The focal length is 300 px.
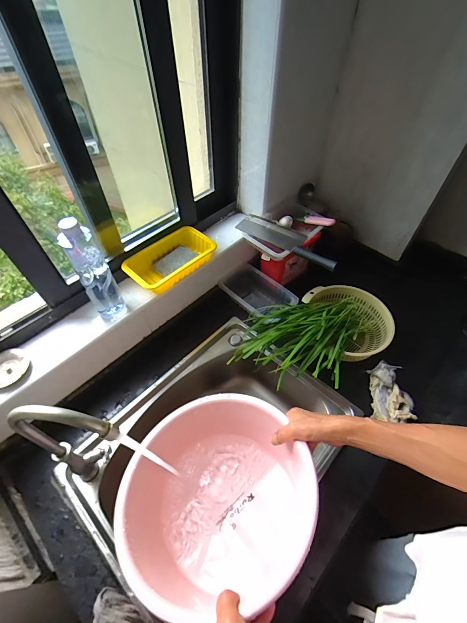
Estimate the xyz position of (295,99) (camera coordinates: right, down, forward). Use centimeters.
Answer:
(18.8, -64.7, 91.2)

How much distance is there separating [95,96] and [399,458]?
6.869 feet

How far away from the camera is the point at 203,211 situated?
2.929 ft

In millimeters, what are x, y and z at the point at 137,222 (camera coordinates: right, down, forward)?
(-729, -675, 2266)

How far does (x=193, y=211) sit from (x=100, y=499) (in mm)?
691

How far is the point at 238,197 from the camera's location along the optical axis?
2.866 feet

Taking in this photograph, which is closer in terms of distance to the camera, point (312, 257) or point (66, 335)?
point (66, 335)

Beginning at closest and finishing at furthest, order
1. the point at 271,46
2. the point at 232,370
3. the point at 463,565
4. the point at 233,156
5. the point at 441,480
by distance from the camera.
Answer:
the point at 463,565
the point at 441,480
the point at 271,46
the point at 233,156
the point at 232,370

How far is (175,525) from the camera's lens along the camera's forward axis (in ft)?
1.944

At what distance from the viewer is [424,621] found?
31.0 centimetres

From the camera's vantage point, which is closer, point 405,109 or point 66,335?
point 66,335

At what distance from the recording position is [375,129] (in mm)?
918

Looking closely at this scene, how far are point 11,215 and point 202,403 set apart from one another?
0.490 metres

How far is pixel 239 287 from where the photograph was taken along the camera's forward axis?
0.904 meters

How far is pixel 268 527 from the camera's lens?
0.555m

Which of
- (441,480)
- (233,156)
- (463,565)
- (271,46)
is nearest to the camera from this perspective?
(463,565)

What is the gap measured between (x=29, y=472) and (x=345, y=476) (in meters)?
0.658

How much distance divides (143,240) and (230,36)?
17.97 inches

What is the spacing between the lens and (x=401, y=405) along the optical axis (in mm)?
660

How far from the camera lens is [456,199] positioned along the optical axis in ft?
2.967

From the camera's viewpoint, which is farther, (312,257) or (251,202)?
(251,202)

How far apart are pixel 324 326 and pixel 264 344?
0.156 m

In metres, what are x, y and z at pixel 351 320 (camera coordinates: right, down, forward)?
(0.306, 0.022, 0.771)
